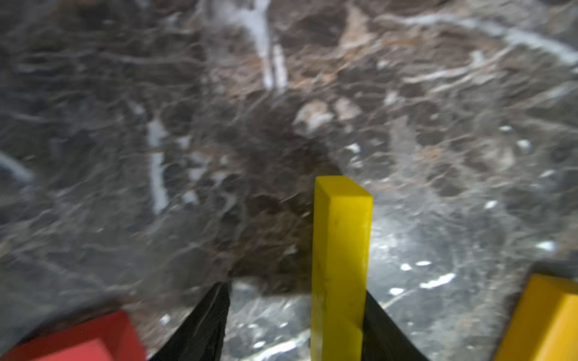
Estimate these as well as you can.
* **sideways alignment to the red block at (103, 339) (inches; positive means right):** -3.0
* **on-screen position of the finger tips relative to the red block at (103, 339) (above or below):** above
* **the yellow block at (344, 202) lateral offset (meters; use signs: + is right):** 0.019
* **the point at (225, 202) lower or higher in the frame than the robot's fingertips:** higher
